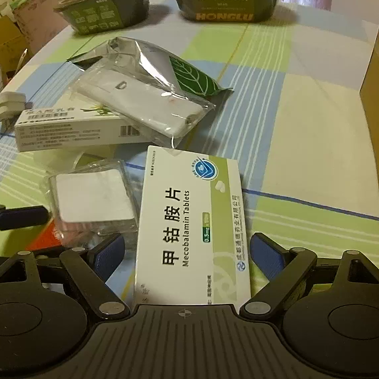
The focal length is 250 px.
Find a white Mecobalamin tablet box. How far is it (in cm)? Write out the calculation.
Position in the image: (195, 229)
Edge pixels: (138, 224), (245, 229)
Size in pixels = √((245 - 138)² + (229 - 224)²) = 107 px
Physical size ≈ 6.9 cm
Depth = focal length × physical size / size in pixels = 250 × 6.9 / 107 = 16.1 cm
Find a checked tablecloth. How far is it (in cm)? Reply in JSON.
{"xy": [301, 119], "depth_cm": 22.9}
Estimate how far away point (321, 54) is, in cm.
28.5
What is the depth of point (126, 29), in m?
0.398
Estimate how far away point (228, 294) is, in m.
0.134
